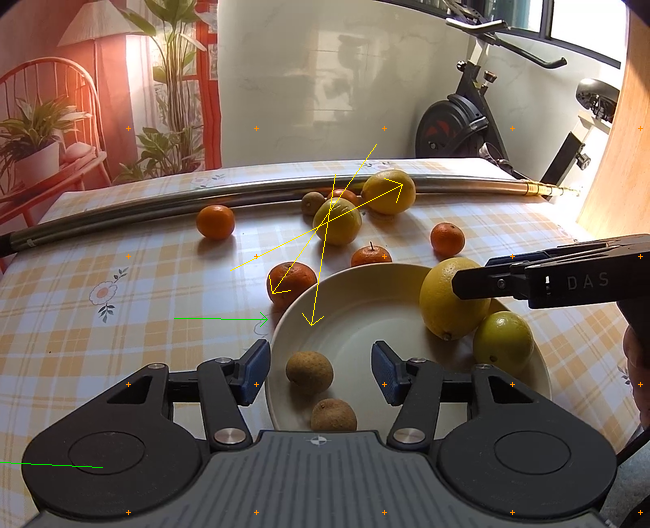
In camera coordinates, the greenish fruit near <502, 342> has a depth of 16.8 cm.
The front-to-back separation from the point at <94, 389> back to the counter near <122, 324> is 4.8 cm.
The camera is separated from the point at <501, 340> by 16.9 cm.
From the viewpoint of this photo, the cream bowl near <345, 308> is 22.9 cm away.
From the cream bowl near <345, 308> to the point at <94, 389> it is 20.2 cm.
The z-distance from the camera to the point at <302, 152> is 143.1 cm.
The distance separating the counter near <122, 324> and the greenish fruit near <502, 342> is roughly 28.6 cm.
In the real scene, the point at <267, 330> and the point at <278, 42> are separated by 133.4 cm, point to point.
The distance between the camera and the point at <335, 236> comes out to 28.7 cm.
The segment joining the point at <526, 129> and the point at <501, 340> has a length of 136.0 cm.
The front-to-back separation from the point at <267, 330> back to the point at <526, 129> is 79.2 cm.
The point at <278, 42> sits 103.0 cm from the camera.
